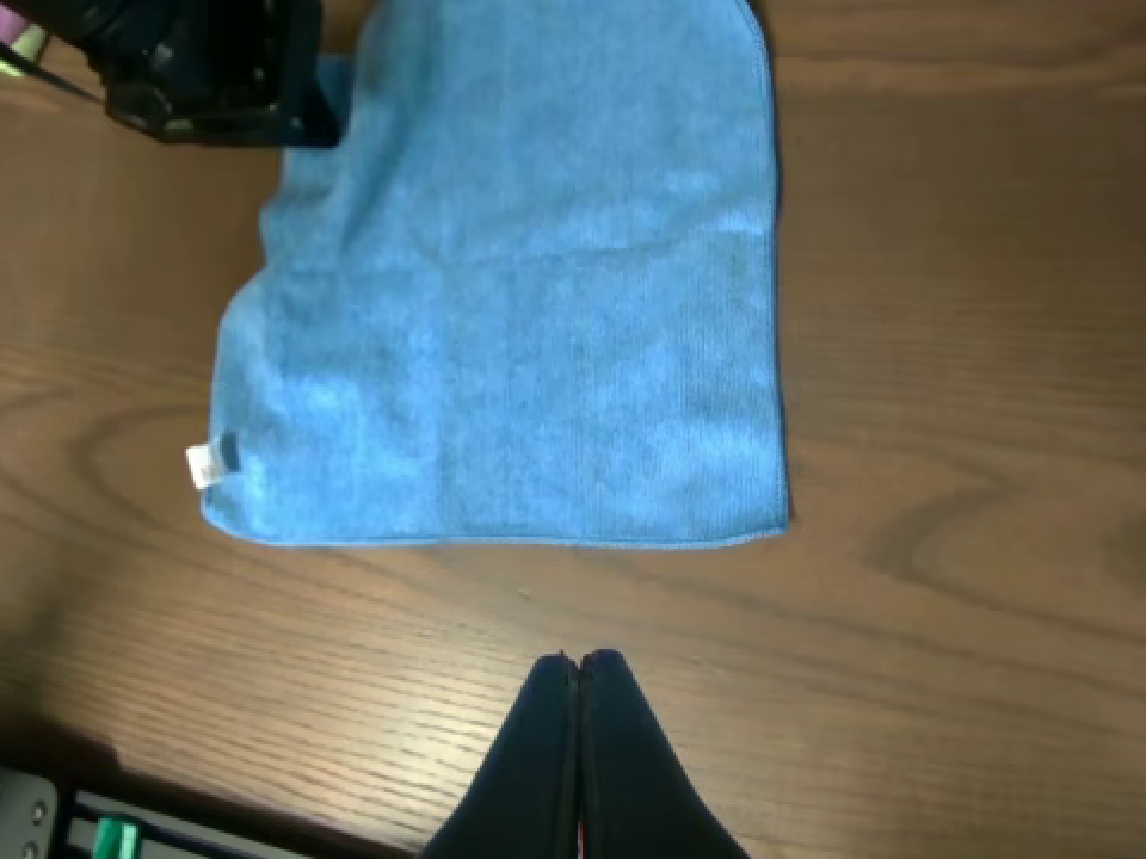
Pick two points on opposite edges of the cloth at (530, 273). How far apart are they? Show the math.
Actual size ≈ 27.6 cm
Opposite edges: (261, 273), (774, 273)
Size in the image = 774 − 261 = 513 px
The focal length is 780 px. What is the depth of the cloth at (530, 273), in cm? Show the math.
Depth = focal length × actual size ÷ size in the image = 780 × 27.6 ÷ 513 = 42.0 cm
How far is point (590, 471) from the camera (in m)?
0.37
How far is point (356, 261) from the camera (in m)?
0.42
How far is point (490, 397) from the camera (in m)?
0.39
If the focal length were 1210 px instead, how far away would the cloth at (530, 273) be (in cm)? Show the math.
Depth = focal length × actual size ÷ size in the image = 1210 × 27.6 ÷ 513 = 65.1 cm
